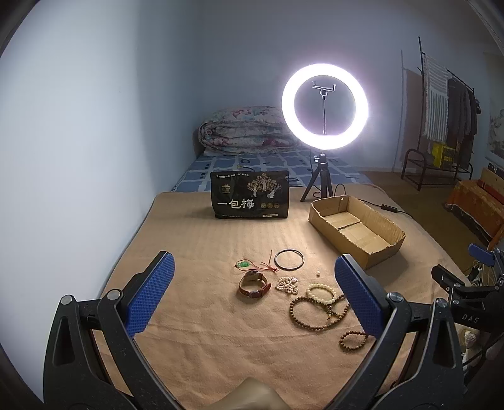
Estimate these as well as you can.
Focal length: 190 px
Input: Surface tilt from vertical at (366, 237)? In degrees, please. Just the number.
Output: 85
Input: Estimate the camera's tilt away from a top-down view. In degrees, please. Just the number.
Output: 61
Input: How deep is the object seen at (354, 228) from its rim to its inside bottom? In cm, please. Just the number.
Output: 5.9
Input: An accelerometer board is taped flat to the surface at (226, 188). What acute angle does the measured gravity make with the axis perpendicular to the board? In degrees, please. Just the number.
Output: 75
